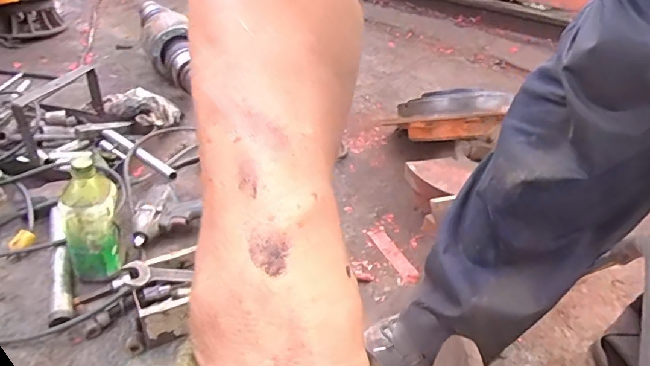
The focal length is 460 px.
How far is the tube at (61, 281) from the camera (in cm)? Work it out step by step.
Endpoints: (64, 245), (59, 324)
True span ≈ 12.4 cm
Apparent span = √((64 - 59)² + (324 - 245)²) = 79 px
Distance from the camera = focal length · true span / apparent span = 460 · 12.4 / 79 = 72.2 cm
